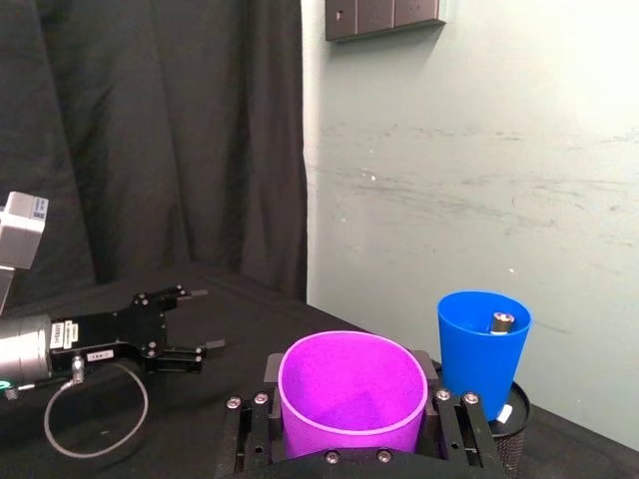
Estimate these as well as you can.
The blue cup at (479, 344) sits 255 millimeters from the camera.
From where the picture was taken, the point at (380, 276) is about 940 millimeters away.
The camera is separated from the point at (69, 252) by 714 millimeters.
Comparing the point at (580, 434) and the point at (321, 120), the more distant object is the point at (321, 120).
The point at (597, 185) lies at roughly 600 millimeters from the camera.
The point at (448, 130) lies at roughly 744 millimeters from the camera.
